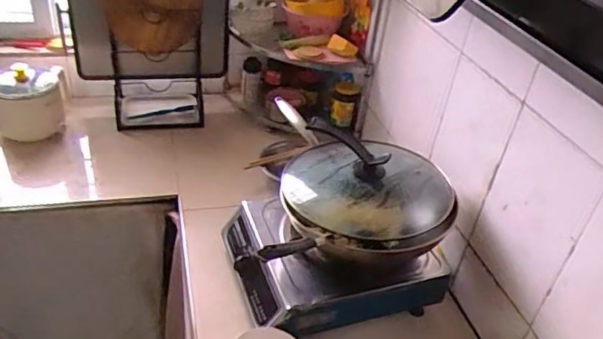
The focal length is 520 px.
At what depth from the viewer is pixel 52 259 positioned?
51.53 inches

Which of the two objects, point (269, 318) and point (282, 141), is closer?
point (269, 318)

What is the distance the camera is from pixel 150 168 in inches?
51.71

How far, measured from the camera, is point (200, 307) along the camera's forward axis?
44.65 inches

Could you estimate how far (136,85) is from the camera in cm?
153.6

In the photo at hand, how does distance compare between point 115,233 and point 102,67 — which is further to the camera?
point 102,67

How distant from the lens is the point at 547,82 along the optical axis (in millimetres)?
775

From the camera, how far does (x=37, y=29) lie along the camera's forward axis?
1.492m

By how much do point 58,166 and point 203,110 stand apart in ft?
1.550

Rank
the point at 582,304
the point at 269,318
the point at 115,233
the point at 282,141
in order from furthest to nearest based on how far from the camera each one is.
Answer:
the point at 282,141 > the point at 115,233 > the point at 269,318 > the point at 582,304

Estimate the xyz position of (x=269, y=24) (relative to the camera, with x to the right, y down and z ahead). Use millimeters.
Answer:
(-90, -401, 1454)

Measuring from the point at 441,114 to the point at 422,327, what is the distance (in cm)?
42.3

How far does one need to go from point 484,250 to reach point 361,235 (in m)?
0.253

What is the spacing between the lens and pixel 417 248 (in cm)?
85.4

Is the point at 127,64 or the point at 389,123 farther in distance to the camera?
the point at 127,64

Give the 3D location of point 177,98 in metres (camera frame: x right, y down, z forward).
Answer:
(-0.379, -0.219, 1.596)

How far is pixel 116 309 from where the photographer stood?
1421mm

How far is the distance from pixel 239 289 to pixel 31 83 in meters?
0.788

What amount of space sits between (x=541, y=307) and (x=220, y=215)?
692mm

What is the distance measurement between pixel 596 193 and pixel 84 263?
1.156 meters

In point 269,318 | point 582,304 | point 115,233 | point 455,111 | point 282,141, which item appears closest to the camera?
point 582,304

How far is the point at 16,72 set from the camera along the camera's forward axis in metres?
1.317

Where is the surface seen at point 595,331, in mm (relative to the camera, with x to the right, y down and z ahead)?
(409, 226, 740)
